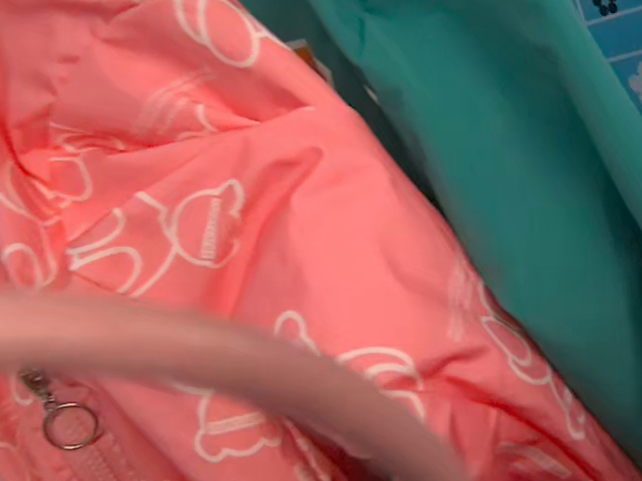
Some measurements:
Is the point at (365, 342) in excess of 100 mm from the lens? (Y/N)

Y.

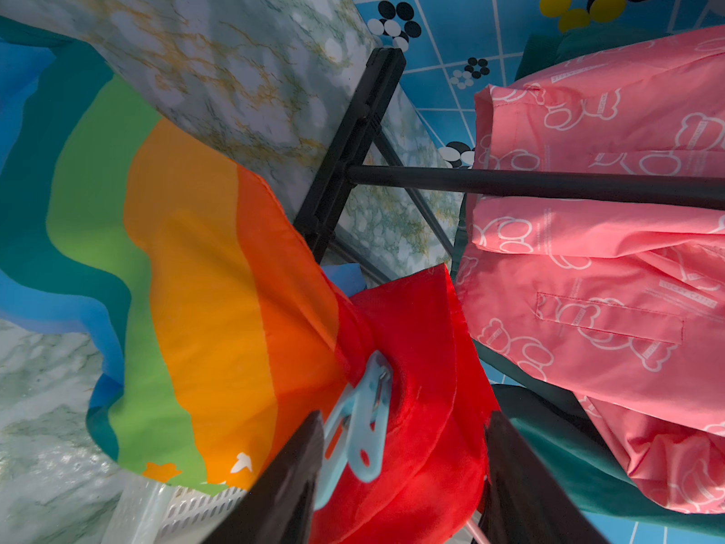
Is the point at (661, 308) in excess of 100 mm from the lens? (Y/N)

Y.

